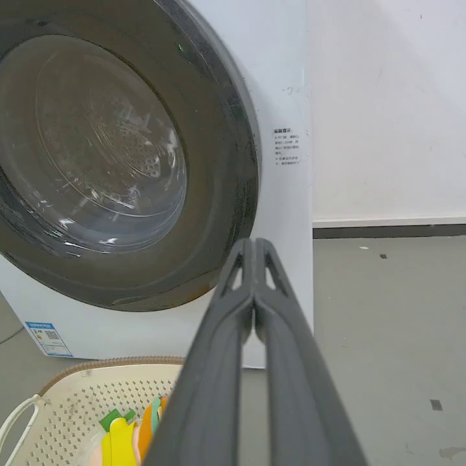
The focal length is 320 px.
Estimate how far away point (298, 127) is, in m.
0.378
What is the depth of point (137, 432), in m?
0.498
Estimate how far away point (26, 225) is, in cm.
50.6
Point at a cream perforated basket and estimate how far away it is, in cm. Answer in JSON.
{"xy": [109, 384], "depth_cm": 55.1}
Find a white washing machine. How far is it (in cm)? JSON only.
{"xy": [103, 115], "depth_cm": 45.2}
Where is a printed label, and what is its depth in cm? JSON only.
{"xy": [288, 154], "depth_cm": 39.7}
